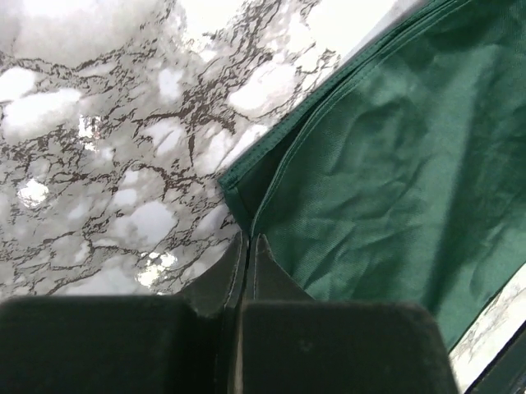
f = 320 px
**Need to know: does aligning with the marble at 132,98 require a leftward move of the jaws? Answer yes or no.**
Yes.

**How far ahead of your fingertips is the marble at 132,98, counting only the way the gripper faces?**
4.9 centimetres.

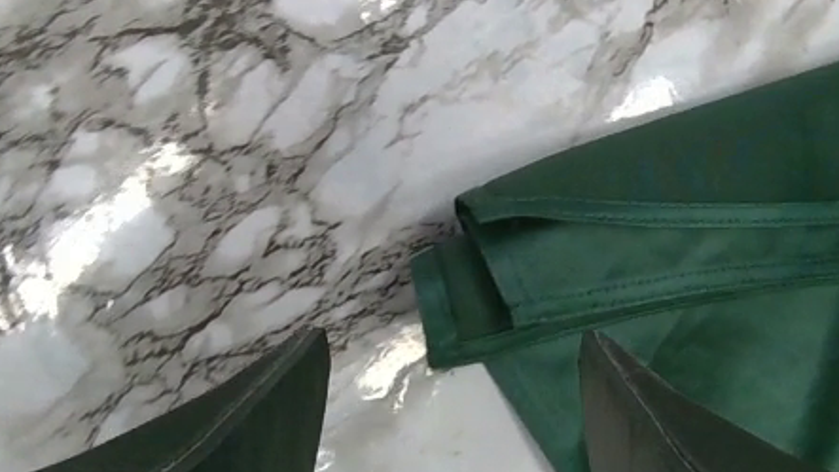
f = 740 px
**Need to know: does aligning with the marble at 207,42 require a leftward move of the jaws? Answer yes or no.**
Yes.

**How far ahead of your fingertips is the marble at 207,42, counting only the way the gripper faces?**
8.9 centimetres.

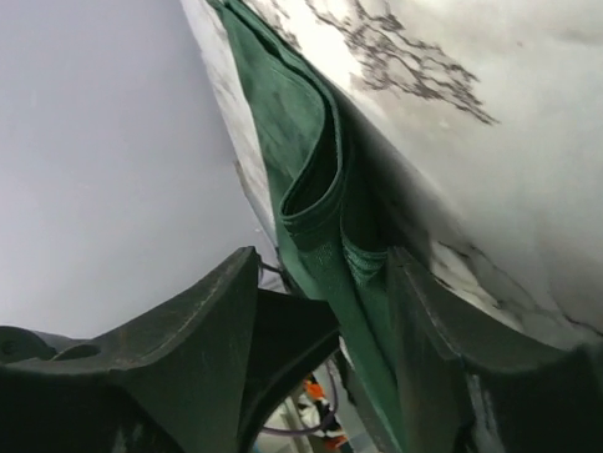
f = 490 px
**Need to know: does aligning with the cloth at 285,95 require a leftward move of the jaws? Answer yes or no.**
Yes.

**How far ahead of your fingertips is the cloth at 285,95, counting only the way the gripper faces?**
11.6 centimetres.

